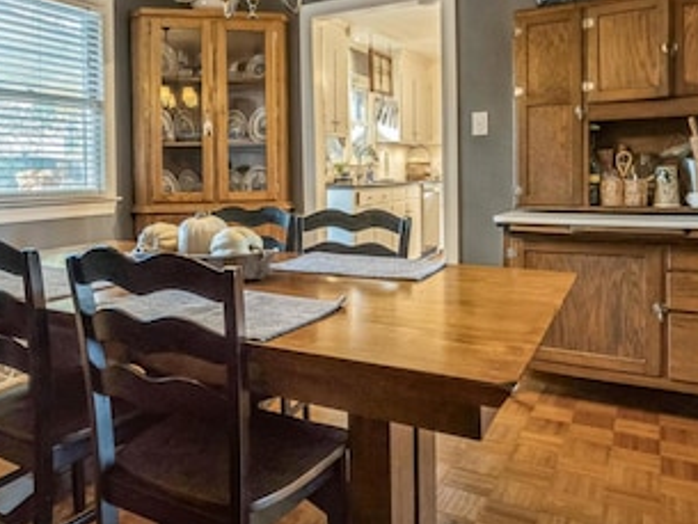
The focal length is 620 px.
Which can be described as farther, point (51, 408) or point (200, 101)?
point (200, 101)

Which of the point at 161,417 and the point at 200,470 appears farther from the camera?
the point at 161,417

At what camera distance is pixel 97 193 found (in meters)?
3.42

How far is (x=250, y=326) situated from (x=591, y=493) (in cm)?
152

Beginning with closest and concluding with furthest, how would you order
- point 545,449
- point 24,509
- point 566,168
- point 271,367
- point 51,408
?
point 271,367 < point 51,408 < point 24,509 < point 545,449 < point 566,168

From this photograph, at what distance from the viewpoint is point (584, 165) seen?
3.07 meters

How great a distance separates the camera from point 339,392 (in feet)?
3.67

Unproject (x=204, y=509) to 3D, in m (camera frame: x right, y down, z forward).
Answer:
(-0.29, 0.47, 1.23)

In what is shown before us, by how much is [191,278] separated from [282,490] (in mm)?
475

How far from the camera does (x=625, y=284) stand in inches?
112

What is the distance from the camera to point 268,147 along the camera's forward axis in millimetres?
3833

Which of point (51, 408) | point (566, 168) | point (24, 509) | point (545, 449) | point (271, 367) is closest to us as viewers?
point (271, 367)

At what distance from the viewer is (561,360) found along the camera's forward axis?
300 cm

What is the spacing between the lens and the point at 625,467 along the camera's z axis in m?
2.44

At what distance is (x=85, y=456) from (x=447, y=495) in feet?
3.97

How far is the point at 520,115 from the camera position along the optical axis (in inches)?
124

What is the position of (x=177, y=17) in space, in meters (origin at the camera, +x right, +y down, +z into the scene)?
(-1.04, -1.47, 3.50)

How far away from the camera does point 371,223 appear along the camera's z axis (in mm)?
2231

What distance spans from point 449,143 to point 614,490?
191 cm

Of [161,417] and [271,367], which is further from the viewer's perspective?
[161,417]

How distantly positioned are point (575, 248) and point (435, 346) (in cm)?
192

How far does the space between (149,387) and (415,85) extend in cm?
610

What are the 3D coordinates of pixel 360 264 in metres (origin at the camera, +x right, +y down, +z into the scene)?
(0.02, 0.00, 2.00)
